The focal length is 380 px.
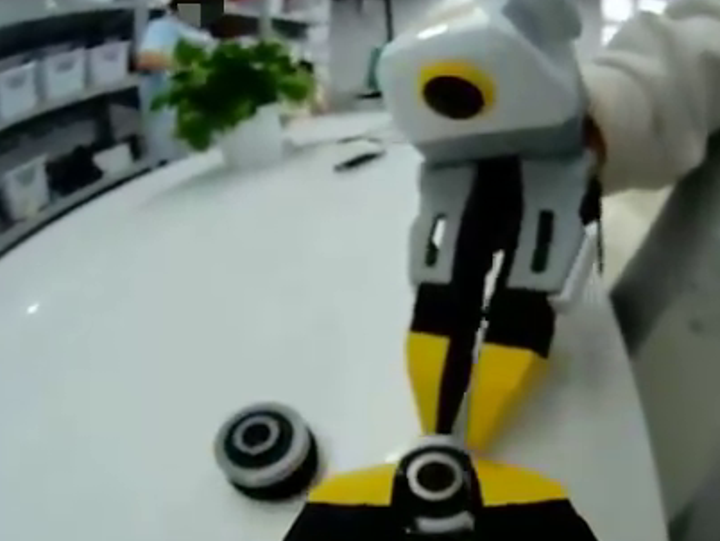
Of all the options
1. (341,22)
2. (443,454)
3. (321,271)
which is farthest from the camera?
(341,22)

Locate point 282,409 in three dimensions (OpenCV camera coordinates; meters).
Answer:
(-0.035, 0.059, 0.156)

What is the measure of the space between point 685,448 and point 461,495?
12.9cm

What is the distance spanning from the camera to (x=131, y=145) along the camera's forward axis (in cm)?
223.9

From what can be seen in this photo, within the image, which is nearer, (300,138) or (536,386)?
(536,386)

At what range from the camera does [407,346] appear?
6.14 inches

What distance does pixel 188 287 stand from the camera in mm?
316

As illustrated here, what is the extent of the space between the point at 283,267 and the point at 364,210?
141 mm

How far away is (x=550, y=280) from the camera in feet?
0.414

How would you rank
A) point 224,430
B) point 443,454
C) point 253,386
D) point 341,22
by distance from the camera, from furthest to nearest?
point 341,22
point 253,386
point 224,430
point 443,454

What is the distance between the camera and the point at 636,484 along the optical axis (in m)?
0.105

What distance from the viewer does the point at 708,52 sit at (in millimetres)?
132

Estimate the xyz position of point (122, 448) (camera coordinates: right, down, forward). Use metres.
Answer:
(-0.134, 0.091, 0.162)

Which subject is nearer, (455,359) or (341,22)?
(455,359)

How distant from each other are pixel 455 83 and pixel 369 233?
0.841 ft

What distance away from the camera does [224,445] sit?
0.457ft

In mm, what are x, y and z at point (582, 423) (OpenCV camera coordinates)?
(98, 70, 140)

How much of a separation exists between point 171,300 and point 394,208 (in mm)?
253

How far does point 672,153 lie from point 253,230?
0.401 m

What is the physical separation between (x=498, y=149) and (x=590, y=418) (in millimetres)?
130

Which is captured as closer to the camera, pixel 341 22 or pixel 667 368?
pixel 667 368

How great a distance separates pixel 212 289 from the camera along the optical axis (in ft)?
1.005

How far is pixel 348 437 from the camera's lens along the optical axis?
0.160m
